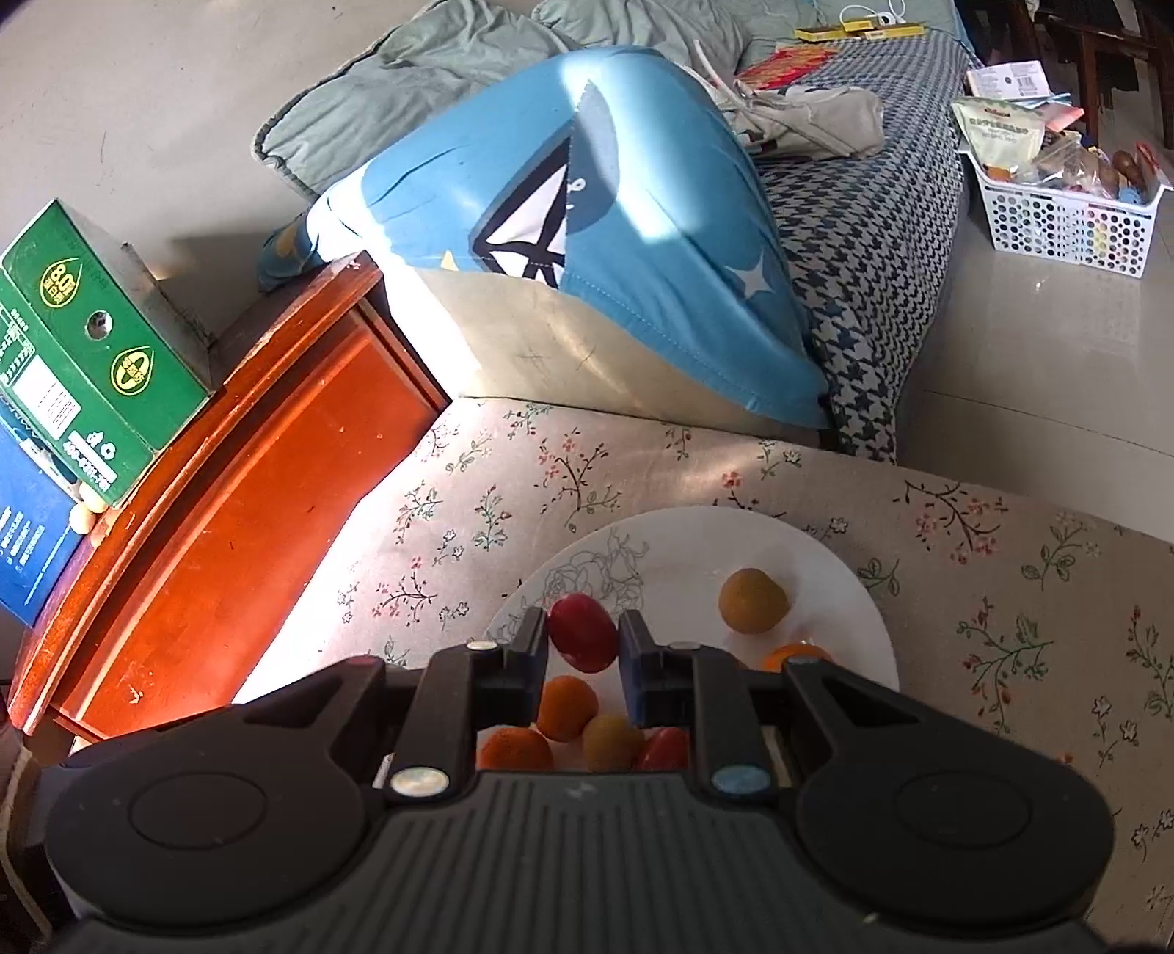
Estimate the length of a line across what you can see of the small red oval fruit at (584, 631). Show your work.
Real span ≈ 1.6 cm
Opposite edges: (560, 652), (607, 613)
Apparent span = √((607 − 560)² + (652 − 613)²) = 61 px
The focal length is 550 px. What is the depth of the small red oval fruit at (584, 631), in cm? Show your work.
Distance = focal length × real span ÷ apparent span = 550 × 1.6 ÷ 61 = 14.4 cm
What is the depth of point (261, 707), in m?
0.068
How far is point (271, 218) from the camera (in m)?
0.612
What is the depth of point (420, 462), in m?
0.438
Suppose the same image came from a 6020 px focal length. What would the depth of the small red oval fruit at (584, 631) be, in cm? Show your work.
Distance = focal length × real span ÷ apparent span = 6020 × 1.6 ÷ 61 = 157.9 cm
